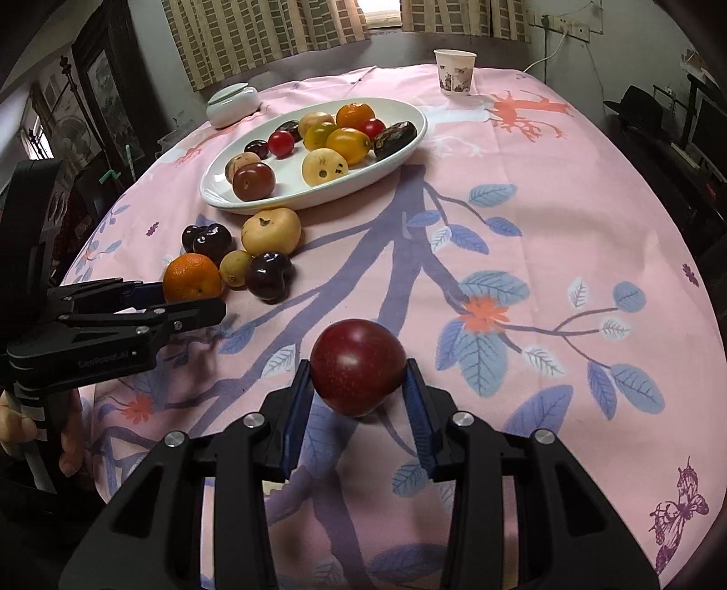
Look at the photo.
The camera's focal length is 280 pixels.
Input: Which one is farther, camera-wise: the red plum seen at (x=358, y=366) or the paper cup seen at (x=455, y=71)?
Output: paper cup
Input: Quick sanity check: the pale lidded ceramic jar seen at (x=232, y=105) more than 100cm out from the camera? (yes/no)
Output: No
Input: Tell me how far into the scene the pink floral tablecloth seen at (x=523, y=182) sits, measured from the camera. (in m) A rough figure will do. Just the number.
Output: 0.19
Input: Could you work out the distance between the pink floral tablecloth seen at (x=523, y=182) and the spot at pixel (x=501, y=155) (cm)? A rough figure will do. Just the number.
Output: 5
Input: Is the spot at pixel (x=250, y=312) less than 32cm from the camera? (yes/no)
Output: Yes
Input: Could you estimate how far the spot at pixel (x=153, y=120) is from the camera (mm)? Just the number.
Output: 1085
